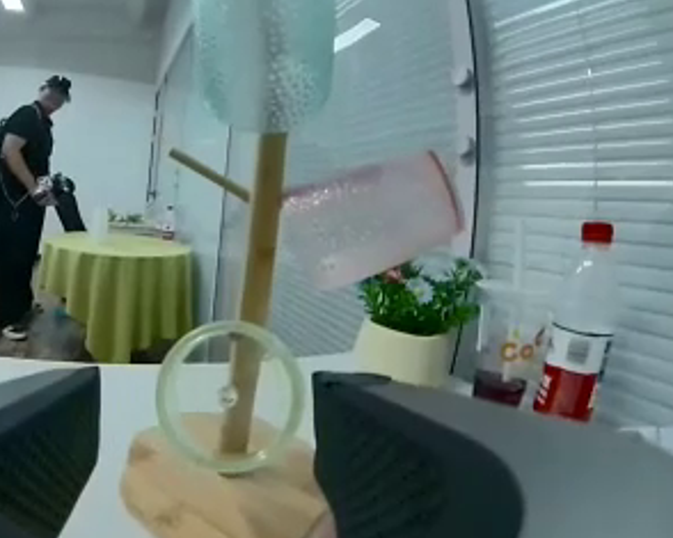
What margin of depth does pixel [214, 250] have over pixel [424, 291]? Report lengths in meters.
1.06 m
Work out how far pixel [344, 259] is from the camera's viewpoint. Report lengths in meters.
0.22 m
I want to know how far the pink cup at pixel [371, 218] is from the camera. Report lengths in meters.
0.22 m
